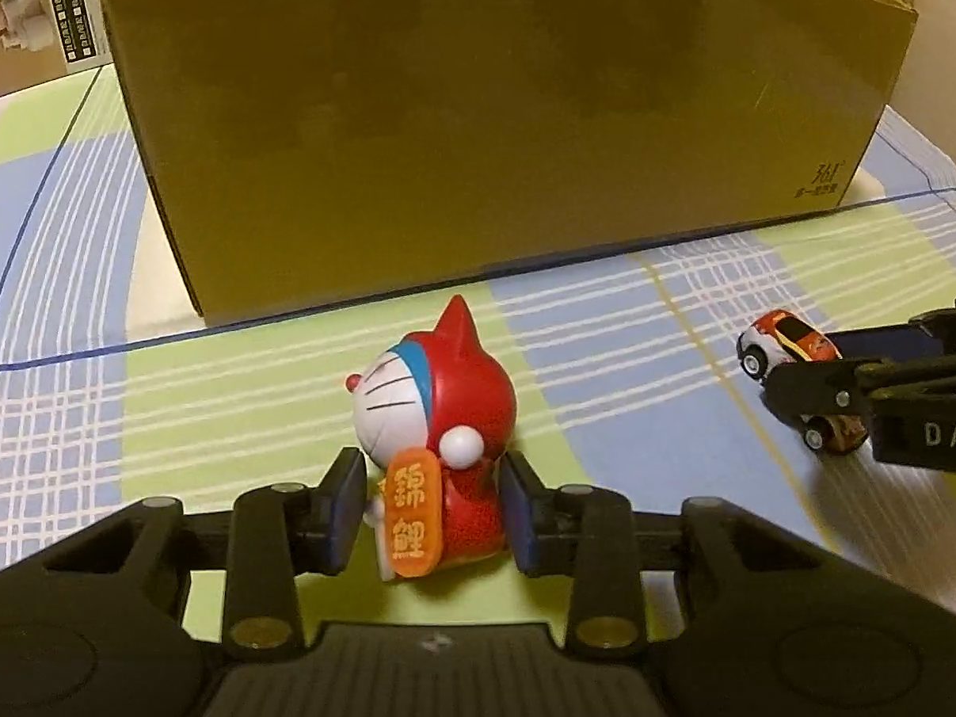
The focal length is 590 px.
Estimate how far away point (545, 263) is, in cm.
24.5
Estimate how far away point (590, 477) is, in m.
0.179
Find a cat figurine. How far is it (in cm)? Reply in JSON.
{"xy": [436, 406], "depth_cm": 14.1}
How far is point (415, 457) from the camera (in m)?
0.135
